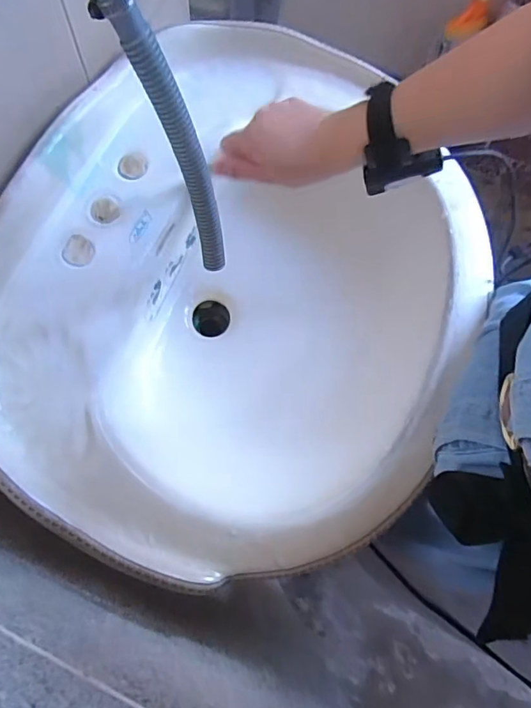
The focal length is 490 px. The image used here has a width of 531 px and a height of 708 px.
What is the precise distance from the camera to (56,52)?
420 mm

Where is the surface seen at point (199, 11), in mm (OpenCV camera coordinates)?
(-187, -929, 1329)

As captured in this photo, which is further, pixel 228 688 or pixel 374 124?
pixel 374 124

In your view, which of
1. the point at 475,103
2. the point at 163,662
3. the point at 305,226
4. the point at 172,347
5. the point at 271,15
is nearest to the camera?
the point at 163,662

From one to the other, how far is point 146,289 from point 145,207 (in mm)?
84

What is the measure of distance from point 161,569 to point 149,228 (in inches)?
12.22

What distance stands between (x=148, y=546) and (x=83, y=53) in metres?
0.44

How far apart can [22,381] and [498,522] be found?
391mm

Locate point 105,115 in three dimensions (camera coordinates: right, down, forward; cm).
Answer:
(-15.5, -22.6, 45.6)

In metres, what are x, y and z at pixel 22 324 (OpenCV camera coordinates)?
(-0.221, -0.026, 0.424)

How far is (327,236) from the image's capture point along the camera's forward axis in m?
0.63

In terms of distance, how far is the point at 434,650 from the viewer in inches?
44.69

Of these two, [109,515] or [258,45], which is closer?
[109,515]

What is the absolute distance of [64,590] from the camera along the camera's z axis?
14.78 inches

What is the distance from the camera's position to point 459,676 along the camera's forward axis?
1116 mm

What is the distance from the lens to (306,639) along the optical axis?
111.2 cm

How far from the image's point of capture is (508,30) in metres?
0.35

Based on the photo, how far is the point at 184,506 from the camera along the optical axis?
423 millimetres

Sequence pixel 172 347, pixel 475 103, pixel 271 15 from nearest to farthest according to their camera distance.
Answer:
pixel 475 103 → pixel 172 347 → pixel 271 15

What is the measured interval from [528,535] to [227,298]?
0.41 m

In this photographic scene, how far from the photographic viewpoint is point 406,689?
1.10 meters

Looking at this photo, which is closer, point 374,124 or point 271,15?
point 374,124

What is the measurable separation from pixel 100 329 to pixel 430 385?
1.024ft
